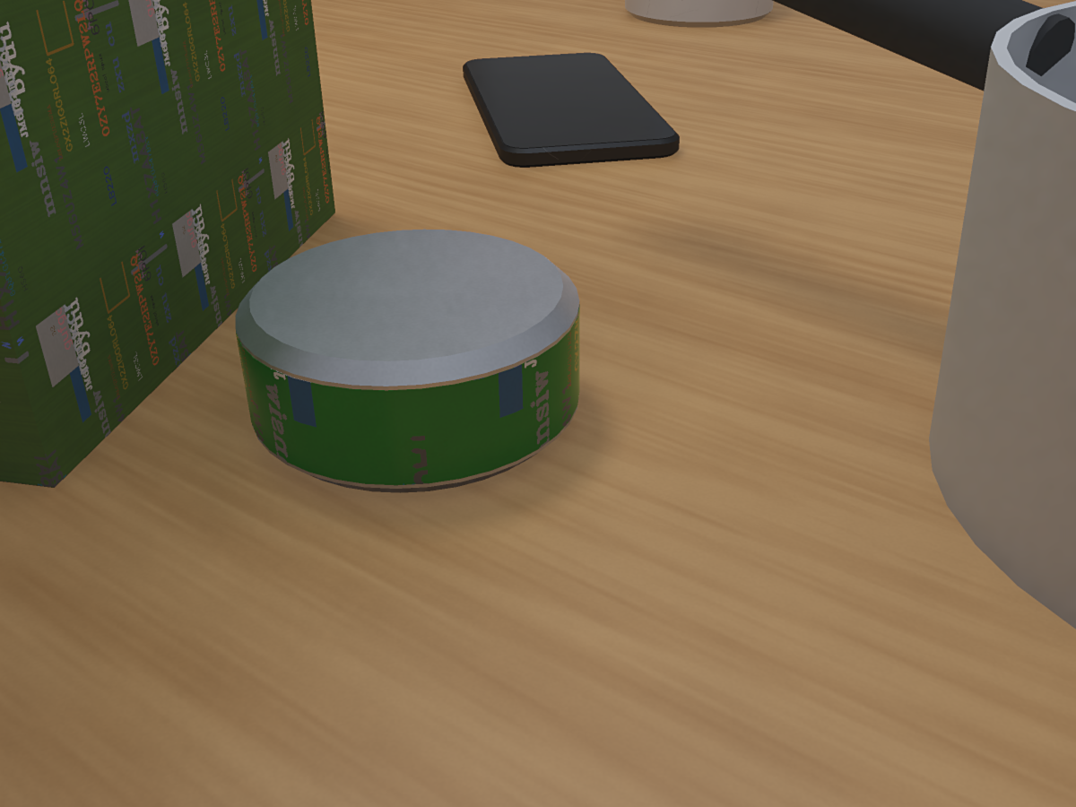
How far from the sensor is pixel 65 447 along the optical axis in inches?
10.44

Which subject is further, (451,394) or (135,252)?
(135,252)

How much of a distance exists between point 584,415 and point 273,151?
148mm

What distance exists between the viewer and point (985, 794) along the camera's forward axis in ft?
0.600

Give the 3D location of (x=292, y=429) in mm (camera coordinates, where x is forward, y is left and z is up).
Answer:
(255, 56, -6)

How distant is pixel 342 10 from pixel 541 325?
562 millimetres

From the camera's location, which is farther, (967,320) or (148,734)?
(967,320)

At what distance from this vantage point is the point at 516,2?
29.89 inches

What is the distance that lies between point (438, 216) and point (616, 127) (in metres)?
0.108

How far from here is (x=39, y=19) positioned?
0.793 feet

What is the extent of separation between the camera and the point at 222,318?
33.7cm

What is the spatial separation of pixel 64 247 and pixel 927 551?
20.6cm

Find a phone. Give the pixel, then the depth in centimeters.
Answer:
(565, 111), 50.0 centimeters

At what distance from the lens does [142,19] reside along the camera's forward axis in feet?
0.918

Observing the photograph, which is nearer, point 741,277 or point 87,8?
point 87,8

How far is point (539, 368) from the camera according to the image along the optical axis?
0.837 feet

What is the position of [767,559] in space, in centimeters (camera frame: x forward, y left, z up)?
(23.6, -4.9, -3.3)

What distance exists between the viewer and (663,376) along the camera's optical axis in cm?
30.6
